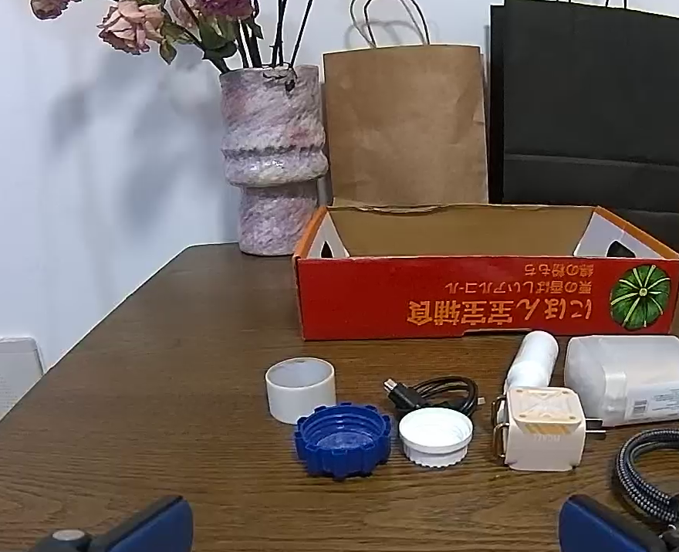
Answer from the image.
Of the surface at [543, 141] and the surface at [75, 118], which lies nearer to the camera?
surface at [543, 141]
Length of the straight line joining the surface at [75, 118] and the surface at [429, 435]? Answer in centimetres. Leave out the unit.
77.0
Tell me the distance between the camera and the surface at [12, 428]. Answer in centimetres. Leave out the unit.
36.2
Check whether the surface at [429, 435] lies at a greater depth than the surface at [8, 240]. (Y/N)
N
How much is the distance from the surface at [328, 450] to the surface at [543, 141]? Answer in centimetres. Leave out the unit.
51.7
